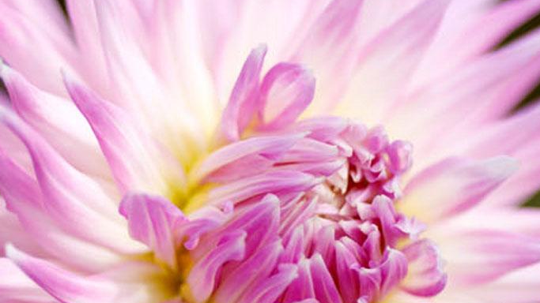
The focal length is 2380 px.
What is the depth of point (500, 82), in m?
0.326
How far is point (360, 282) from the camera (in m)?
0.304
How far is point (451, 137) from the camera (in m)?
0.323
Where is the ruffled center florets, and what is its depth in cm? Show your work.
Location: (305, 239)
Edge pixels: (178, 213), (442, 277)
Span in pixels = sqrt((442 - 178)^2 + (277 - 213)^2) = 272 px
Real span: about 3.5 cm
Distance from the camera = focal length * real span / span in pixels = 2380 * 3.5 / 272 = 30.6 cm
